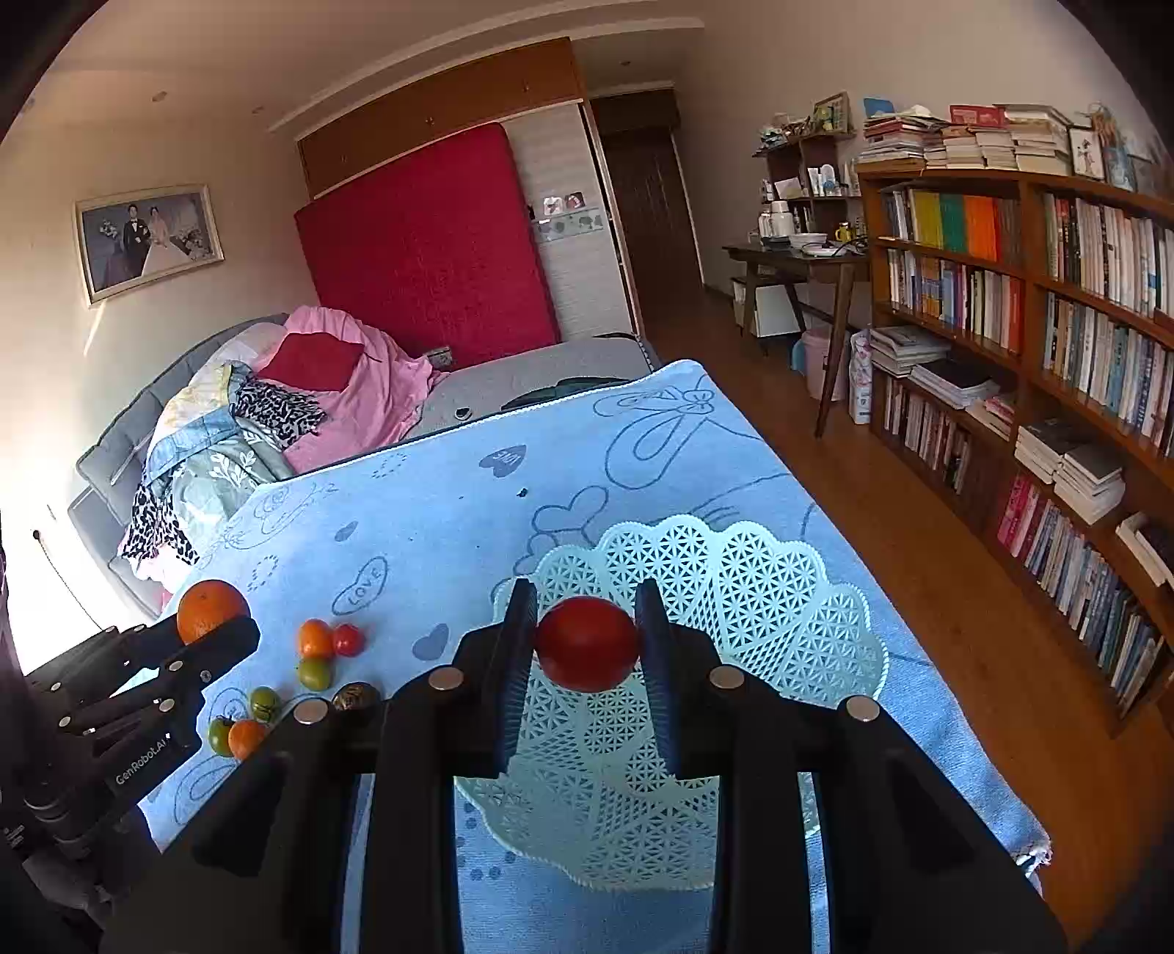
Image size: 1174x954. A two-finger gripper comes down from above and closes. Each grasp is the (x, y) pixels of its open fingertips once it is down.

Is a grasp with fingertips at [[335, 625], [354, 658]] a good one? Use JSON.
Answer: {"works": true}

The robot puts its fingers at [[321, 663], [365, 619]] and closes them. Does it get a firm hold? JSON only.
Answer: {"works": false, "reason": "finger_hits_object"}

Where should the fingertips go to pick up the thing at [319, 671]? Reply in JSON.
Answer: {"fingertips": [[296, 692], [365, 624]]}

